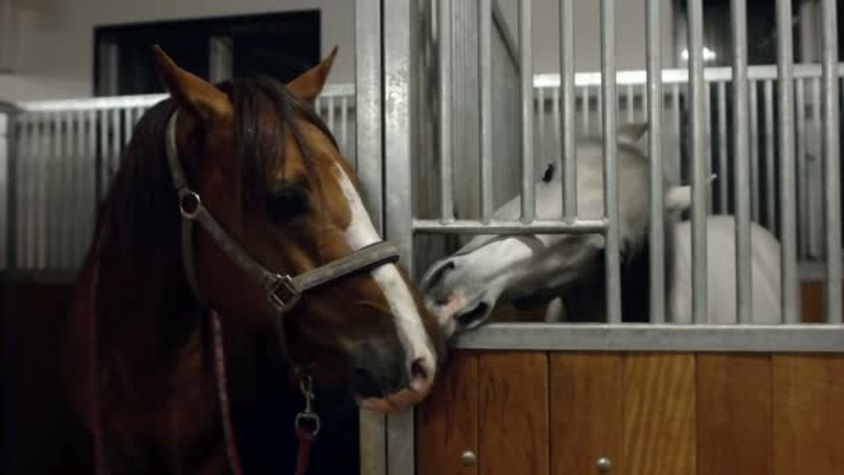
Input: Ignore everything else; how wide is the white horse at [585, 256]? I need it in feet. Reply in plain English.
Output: The real width of the white horse at [585, 256] is roughly 2.1 ft.
